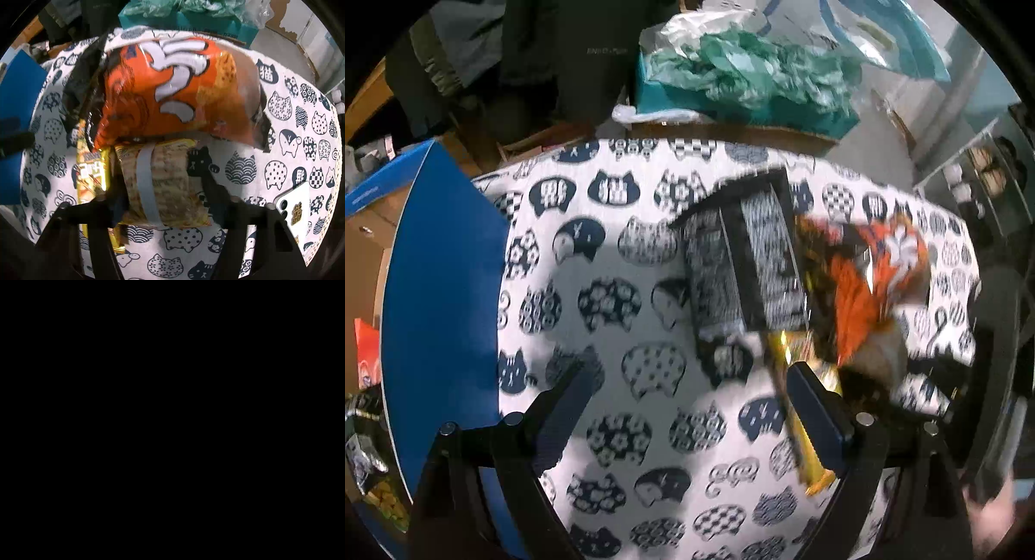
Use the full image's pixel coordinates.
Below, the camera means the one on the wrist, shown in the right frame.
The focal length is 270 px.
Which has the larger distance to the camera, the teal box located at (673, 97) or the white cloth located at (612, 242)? The teal box.
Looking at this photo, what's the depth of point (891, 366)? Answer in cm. Approx. 14.3 centimeters.
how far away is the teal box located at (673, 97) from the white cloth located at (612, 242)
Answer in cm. Approx. 20.9 centimeters.
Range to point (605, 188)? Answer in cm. Approx. 18.1 centimeters.
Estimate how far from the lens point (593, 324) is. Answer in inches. Approx. 6.3 inches.
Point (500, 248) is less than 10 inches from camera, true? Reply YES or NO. YES.
